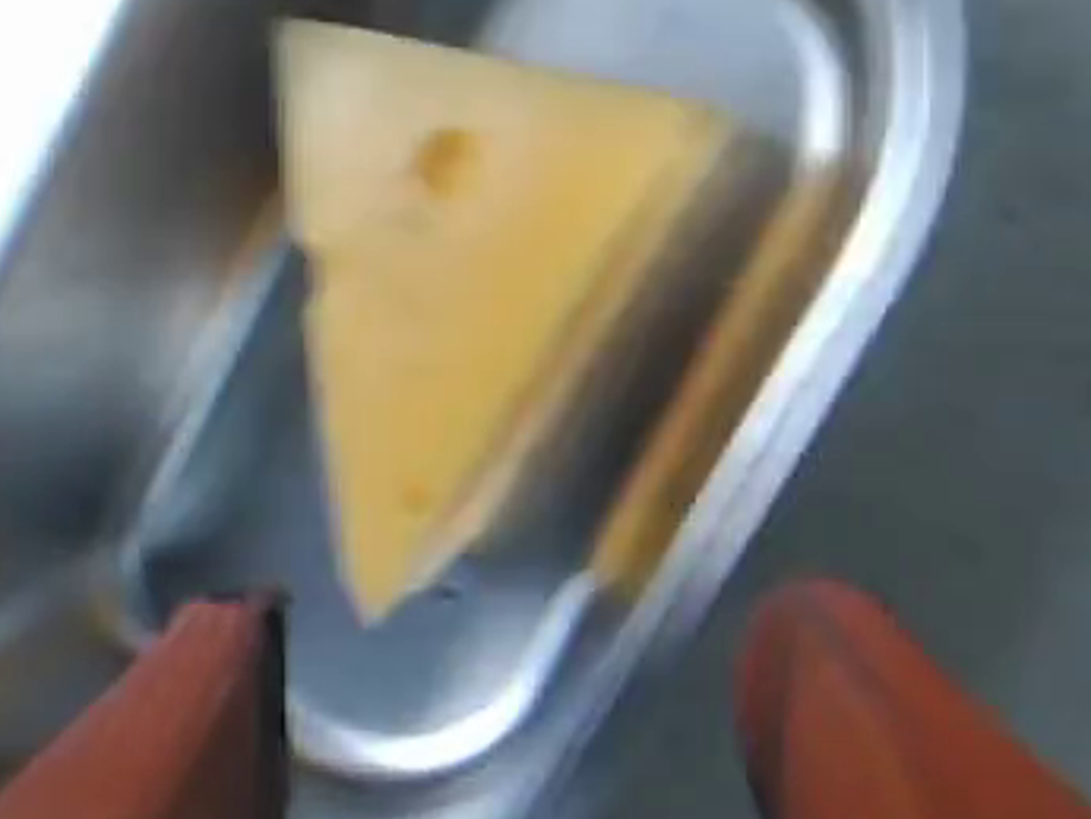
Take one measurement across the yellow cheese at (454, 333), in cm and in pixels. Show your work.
Physical size ≈ 6.5 cm
Opposite edges: (399, 598), (510, 65)
Size in the image = √((510 − 399)² + (598 − 65)²) = 544 px
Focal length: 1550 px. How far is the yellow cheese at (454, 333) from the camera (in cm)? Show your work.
Distance = focal length × physical size / size in the image = 1550 × 6.5 / 544 = 18.5 cm
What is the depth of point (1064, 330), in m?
0.188
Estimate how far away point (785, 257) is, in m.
0.194
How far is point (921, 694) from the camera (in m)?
0.097
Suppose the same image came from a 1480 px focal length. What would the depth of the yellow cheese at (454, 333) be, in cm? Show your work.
Distance = focal length × physical size / size in the image = 1480 × 6.5 / 544 = 17.7 cm
